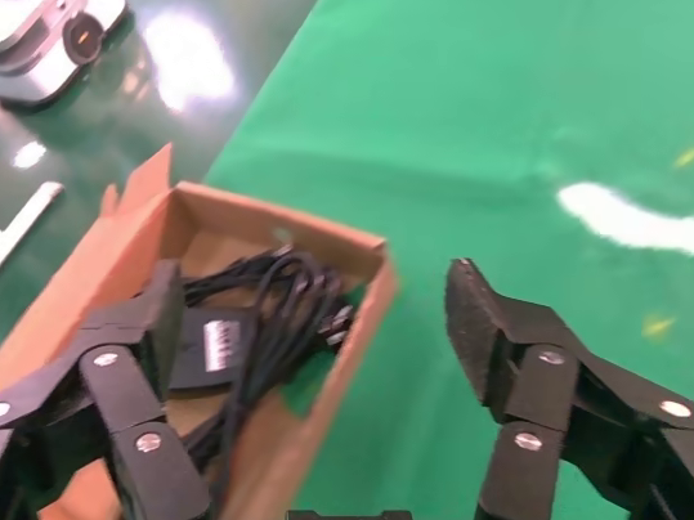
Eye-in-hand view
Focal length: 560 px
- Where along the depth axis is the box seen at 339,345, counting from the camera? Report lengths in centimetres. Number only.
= 36.5
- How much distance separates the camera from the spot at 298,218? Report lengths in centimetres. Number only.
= 37.6
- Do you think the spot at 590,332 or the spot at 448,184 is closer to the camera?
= spot at 590,332
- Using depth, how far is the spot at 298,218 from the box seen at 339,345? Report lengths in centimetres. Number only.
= 8.9
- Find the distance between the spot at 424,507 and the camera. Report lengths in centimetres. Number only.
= 31.3
